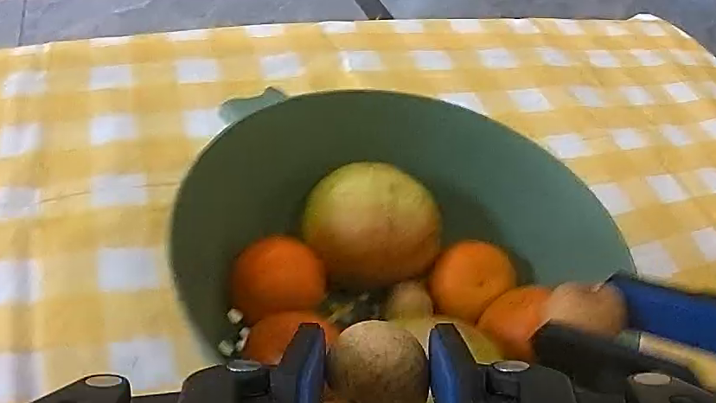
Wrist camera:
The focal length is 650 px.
Input: If the green bowl at x=499, y=188 were pushed to the right in the image, would it end up nearer the photo's centre?
Output: No.
Input: A crop window starts centred on the image; to move it farther from the green bowl at x=499, y=188, should it slide left or right?
Output: Left.
